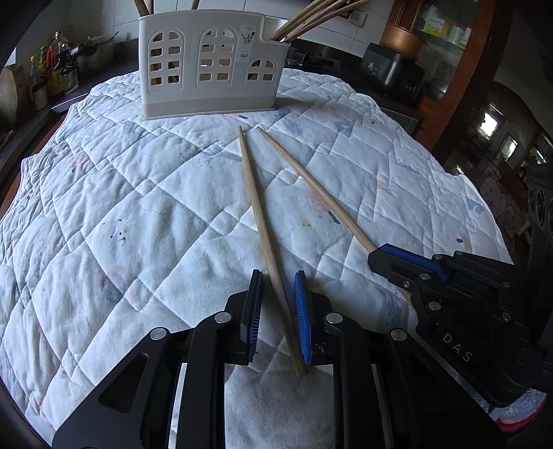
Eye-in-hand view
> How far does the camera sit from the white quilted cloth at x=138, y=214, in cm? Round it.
13 centimetres.
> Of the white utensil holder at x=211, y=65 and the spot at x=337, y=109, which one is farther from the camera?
The spot at x=337, y=109.
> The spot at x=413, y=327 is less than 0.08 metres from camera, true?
No.
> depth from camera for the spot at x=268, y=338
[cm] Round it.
10 centimetres.
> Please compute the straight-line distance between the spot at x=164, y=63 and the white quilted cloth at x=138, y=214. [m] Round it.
0.18 metres.
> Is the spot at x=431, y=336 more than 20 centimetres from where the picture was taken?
No.
